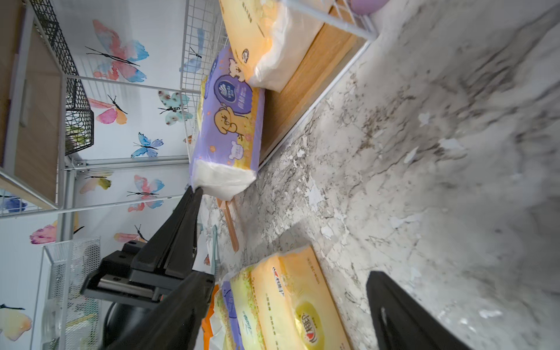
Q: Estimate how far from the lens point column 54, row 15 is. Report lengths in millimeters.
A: 359 mm
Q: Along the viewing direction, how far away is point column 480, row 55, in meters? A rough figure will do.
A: 0.10 m
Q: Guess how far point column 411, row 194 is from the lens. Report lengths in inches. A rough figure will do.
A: 5 in
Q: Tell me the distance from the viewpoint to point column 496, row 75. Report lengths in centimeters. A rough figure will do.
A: 9 cm
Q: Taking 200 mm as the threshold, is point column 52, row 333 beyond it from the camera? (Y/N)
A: Y
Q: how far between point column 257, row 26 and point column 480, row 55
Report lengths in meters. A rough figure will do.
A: 0.14 m
